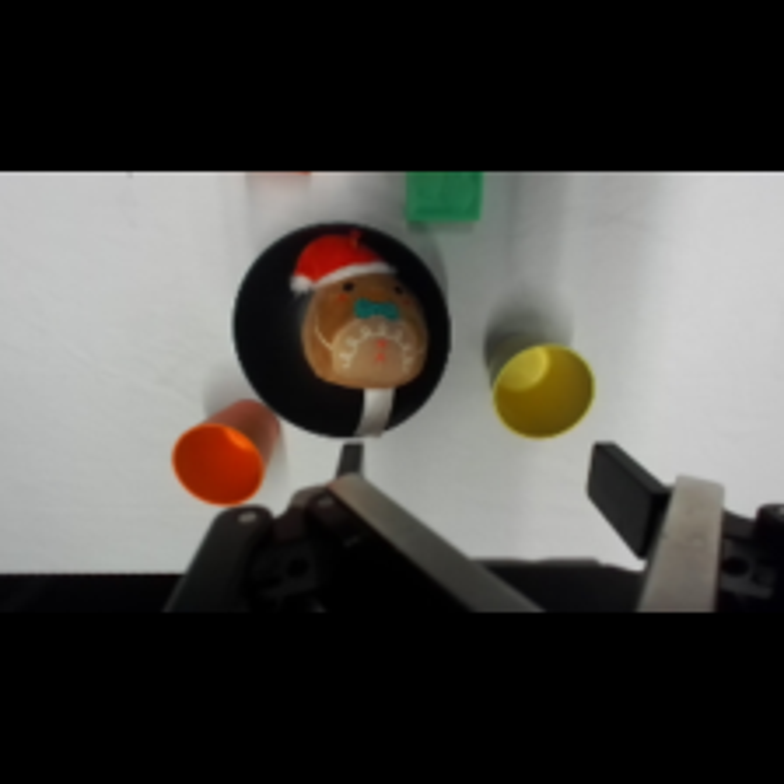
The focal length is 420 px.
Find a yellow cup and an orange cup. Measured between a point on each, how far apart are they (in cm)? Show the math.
Yellow cup: pixel (544, 390), depth: about 39.7 cm
Orange cup: pixel (225, 460), depth: about 41.8 cm
Difference across the image: about 31.5 cm
Depth difference = 41.8 - 39.7 = 2.1 cm
Distance = sqrt(difference across the image^2 + depth difference^2) = sqrt(31.5^2 + 2.1^2) = 31.6 cm
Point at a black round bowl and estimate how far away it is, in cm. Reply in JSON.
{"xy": [267, 316], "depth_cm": 36.3}
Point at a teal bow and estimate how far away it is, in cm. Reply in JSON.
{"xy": [362, 309], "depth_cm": 31.9}
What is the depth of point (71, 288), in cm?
39.4
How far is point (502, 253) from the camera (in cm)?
37.1
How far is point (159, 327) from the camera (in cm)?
40.4
